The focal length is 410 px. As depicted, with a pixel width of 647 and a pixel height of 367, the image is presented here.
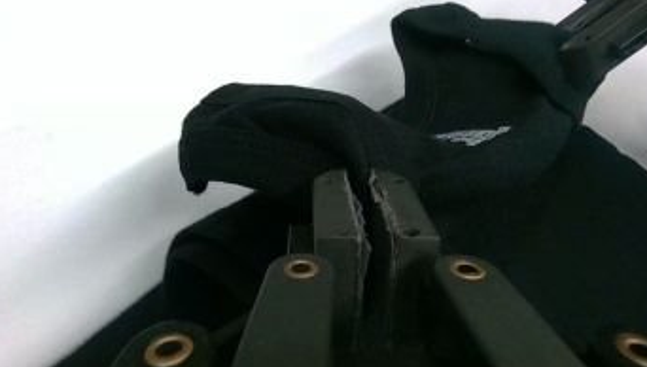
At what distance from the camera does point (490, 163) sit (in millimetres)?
147

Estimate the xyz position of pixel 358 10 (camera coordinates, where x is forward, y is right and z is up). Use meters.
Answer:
(0.319, 0.027, 0.135)

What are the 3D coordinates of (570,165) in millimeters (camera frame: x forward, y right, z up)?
(278, 168, 12)

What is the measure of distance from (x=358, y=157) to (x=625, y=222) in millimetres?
244

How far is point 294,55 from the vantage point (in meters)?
0.27

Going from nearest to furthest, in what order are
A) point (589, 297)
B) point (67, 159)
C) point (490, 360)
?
point (490, 360), point (67, 159), point (589, 297)

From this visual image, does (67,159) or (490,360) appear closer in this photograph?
(490,360)

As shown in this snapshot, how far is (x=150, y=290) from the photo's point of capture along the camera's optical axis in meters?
0.17

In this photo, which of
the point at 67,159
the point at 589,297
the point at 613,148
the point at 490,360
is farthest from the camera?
the point at 613,148

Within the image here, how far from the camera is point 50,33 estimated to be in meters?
0.23

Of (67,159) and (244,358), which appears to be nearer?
(244,358)

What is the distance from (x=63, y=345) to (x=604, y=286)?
0.27 m

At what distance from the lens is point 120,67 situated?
0.23 metres

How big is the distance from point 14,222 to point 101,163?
4.2 cm

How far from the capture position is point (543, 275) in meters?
0.23

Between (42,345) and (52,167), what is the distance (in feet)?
0.26

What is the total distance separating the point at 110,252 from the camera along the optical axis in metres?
0.17

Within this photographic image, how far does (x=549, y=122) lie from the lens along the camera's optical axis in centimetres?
17.4

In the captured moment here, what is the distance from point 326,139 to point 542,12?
0.39m

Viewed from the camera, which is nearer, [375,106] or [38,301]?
[38,301]

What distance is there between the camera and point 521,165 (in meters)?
0.16

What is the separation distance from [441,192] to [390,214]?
50 millimetres

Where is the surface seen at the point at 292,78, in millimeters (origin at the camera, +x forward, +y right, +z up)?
(257, -20, 66)
